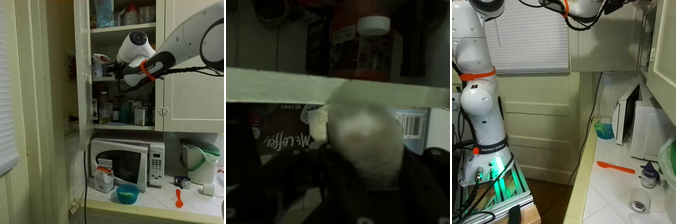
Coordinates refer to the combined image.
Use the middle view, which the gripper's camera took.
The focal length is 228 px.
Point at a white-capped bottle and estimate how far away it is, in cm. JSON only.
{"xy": [374, 26], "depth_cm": 27.4}
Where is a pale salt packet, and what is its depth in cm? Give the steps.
Pixel: (371, 146)
Endpoints: (329, 142), (404, 144)
Size in pixels = sqrt((404 - 329)^2 + (144 - 142)^2) = 75 px
Physical size: about 4.0 cm
Depth = focal length * physical size / size in pixels = 228 * 4.0 / 75 = 12.2 cm
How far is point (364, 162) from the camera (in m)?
0.12
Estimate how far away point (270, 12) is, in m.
0.33
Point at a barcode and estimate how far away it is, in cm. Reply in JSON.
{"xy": [412, 127], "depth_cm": 29.0}
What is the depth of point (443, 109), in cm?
30.6
